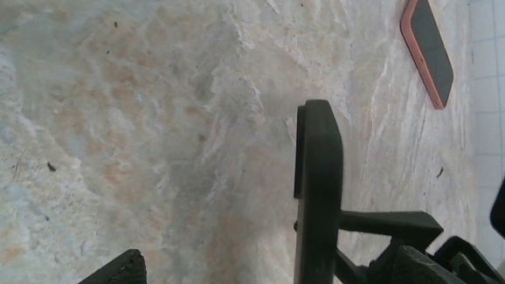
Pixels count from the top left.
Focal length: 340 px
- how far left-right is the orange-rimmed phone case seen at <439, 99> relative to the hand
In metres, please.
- right: 0.226 m
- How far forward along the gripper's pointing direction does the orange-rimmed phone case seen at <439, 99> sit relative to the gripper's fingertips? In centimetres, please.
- 35.9 cm
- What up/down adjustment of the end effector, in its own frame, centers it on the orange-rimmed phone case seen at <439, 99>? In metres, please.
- down: 0.074 m
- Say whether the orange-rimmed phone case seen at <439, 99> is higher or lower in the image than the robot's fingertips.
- higher
